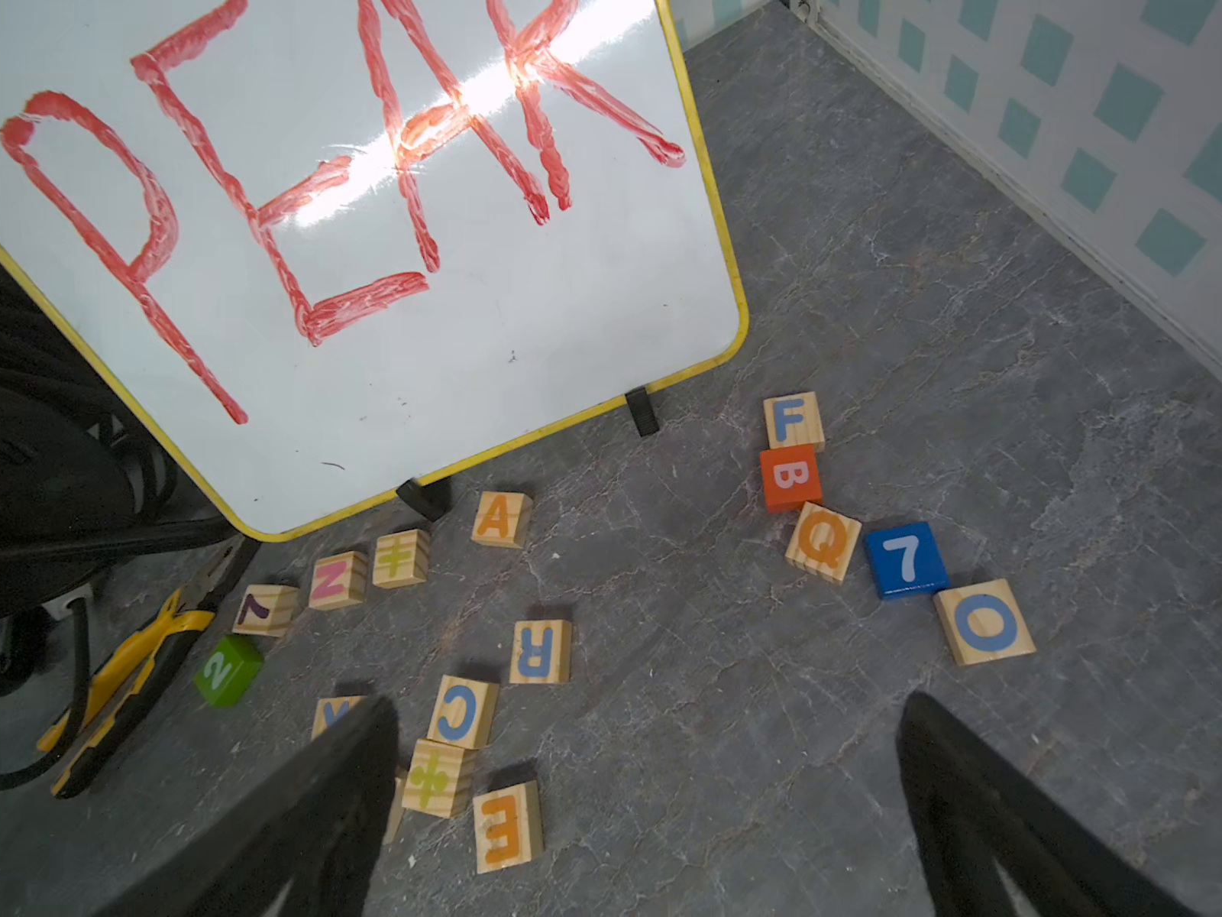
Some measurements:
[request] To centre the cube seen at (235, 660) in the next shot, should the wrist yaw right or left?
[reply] Left.
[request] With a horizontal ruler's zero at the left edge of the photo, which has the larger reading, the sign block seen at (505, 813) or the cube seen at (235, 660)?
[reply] The sign block.
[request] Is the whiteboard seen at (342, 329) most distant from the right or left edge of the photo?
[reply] Right.
